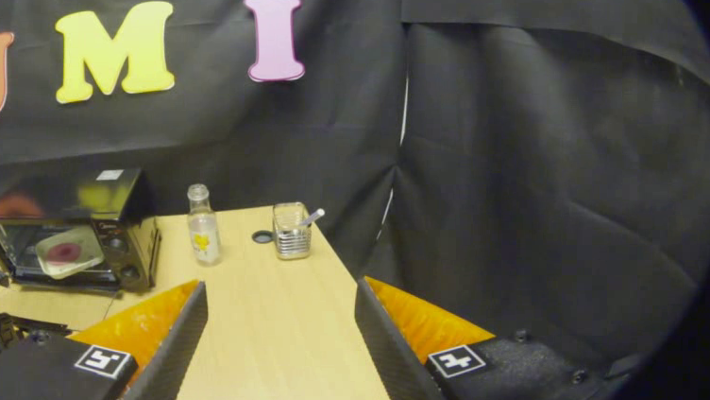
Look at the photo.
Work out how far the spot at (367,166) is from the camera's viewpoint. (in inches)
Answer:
Roughly 40.8 inches.
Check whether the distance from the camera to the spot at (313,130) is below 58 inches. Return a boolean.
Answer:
True
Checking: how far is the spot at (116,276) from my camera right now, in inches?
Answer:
Around 15.7 inches.
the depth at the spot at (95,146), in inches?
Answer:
The depth is 23.2 inches.
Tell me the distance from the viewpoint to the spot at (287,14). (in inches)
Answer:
Around 27.5 inches.
